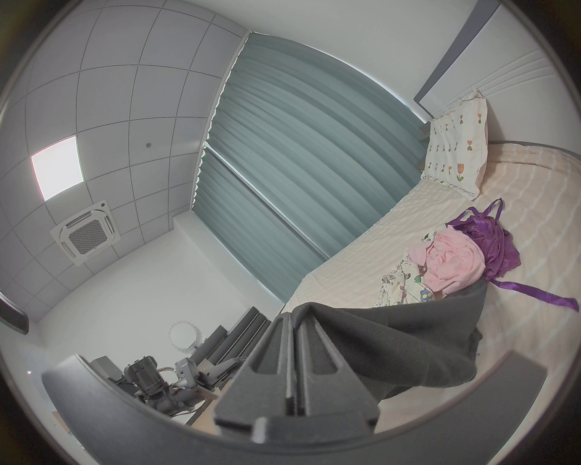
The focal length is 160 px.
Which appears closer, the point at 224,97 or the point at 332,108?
the point at 332,108

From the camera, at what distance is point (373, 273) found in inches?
29.13

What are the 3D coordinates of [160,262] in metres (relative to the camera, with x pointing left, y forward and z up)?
(2.517, 2.495, -0.575)

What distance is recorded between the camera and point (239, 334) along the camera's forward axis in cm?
222.7

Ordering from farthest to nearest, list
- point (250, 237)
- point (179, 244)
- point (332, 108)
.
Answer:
1. point (179, 244)
2. point (250, 237)
3. point (332, 108)

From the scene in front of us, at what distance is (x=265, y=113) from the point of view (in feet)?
5.063

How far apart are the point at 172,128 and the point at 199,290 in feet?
8.783

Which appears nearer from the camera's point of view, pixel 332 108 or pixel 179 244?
pixel 332 108

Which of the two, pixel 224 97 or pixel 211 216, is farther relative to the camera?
pixel 211 216

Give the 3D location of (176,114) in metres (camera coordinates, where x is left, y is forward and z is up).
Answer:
(1.434, 1.409, 1.487)

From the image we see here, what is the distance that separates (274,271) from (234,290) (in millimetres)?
859

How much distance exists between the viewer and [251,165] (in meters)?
1.956

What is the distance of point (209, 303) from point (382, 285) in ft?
9.678

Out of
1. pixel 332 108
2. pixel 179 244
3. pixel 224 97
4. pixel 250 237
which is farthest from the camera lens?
pixel 179 244

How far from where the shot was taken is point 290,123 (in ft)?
4.893

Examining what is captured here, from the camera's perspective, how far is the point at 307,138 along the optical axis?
4.910ft

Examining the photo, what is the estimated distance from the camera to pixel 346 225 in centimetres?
173.5

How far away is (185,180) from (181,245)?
1.370m

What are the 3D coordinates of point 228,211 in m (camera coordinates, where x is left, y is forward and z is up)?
(1.048, 2.547, 0.360)

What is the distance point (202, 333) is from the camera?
220.1cm

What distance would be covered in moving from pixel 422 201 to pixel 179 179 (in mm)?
3186

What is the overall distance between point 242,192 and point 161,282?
2.241 meters

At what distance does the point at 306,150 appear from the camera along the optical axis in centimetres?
156.1
